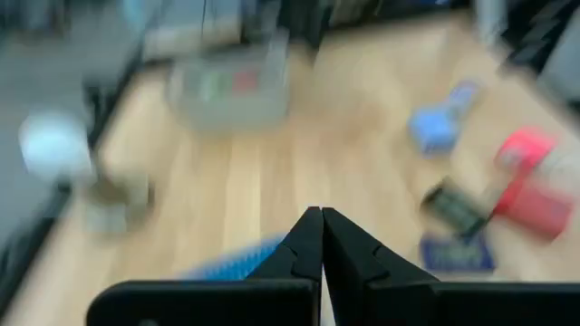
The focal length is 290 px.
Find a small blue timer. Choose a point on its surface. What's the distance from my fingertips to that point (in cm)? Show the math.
Where the fingertips would meet: pixel (319, 217), depth ≈ 11.0 cm
Small blue timer: pixel (433, 128), depth ≈ 38.0 cm
Ahead = object depth − fingertip depth = 38.0 − 11.0 = 27.0 cm
Right of the fingertips ≈ 17.4 cm
Down from the fingertips ≈ -6.8 cm
Straight-line distance = √(ahead² + right² + down²) = √(27.0² + 17.4² + (-6.8)²) = 32.8 cm
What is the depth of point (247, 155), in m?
0.45
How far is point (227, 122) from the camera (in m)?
0.49
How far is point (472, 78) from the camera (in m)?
0.47
